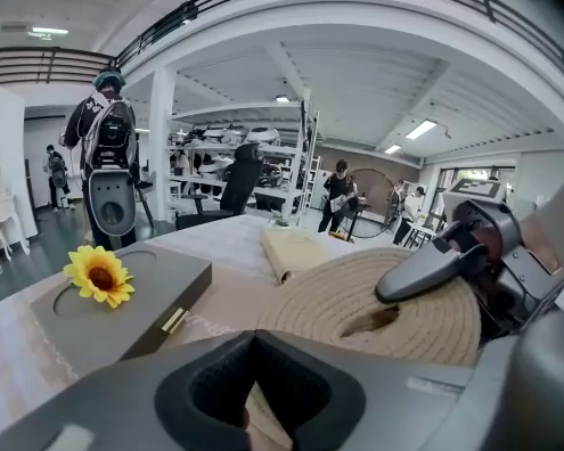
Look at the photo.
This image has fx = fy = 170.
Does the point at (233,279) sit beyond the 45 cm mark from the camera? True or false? false
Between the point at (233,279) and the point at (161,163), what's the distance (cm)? 256.4 cm
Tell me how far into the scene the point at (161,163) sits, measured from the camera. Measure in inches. 80.5 in
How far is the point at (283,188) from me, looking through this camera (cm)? 196.2 cm
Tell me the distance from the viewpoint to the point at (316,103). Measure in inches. 137.3 in
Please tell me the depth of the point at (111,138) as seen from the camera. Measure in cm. 72.9 cm
